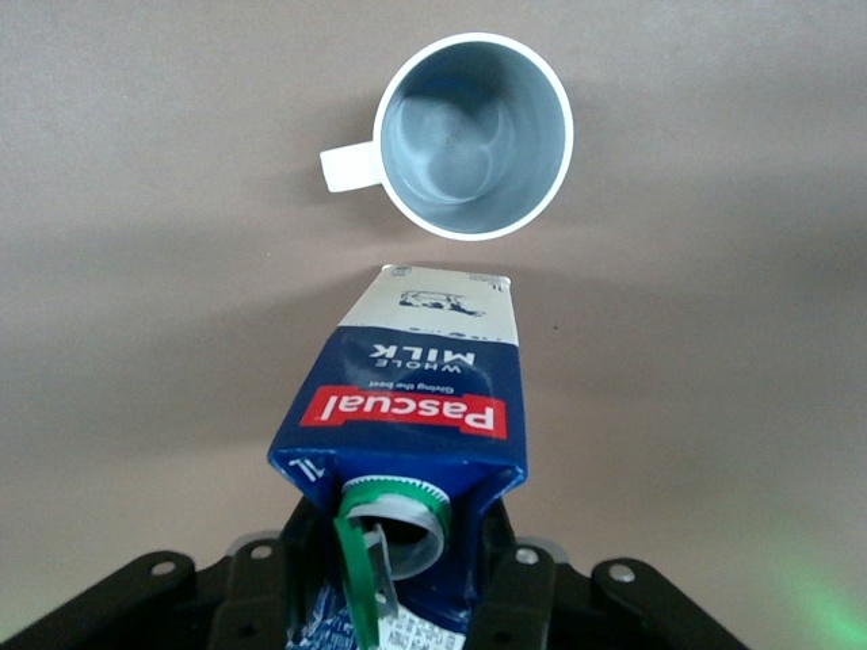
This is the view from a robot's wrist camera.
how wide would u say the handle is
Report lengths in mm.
17mm.
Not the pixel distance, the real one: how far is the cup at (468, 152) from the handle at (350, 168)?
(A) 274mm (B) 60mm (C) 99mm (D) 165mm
C
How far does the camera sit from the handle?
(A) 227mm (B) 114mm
A
